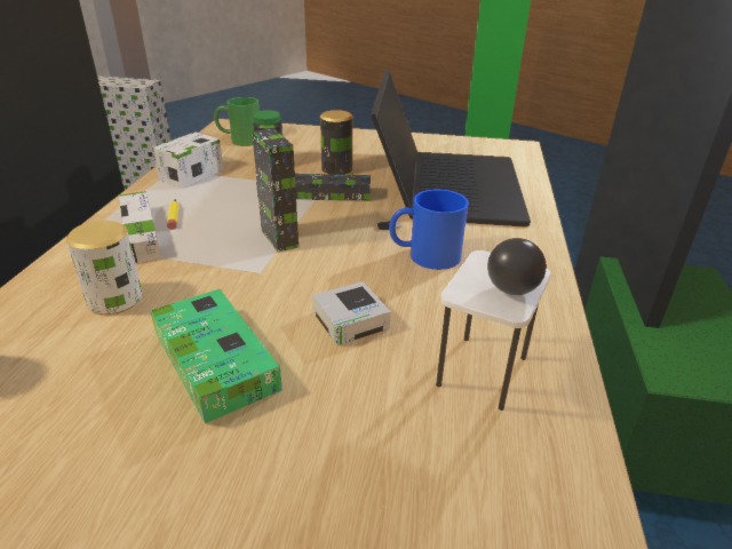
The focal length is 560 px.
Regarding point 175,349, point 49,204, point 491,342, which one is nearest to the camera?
point 175,349

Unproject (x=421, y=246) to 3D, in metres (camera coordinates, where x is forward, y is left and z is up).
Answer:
(0.862, -0.086, 0.043)

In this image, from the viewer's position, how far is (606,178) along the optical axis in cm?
212.8

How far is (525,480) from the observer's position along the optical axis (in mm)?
550

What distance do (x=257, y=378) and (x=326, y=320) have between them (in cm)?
14.2

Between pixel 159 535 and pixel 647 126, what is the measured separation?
177.4 centimetres

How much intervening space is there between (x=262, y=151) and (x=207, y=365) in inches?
14.29

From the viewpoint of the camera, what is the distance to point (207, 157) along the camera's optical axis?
3.725 feet

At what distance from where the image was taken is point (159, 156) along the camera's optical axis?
109.9cm

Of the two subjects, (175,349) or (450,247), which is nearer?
(175,349)

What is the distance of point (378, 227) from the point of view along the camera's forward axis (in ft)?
3.22

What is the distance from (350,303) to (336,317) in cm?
3.5

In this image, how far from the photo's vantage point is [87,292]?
742mm

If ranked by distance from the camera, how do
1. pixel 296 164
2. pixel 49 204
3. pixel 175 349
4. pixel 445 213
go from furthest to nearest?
pixel 49 204 → pixel 296 164 → pixel 445 213 → pixel 175 349

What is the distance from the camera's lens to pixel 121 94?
2.14 meters

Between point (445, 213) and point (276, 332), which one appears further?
point (445, 213)

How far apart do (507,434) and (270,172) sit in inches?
19.56

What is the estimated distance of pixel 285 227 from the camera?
34.98 inches

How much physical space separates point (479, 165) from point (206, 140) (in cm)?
57.8

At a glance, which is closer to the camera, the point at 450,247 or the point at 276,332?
the point at 276,332

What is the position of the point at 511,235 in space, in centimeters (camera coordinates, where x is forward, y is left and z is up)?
(97.0, -25.4, 6.9)

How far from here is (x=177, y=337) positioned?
664 millimetres

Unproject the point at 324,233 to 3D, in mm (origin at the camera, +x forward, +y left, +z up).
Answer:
(962, 72, 70)
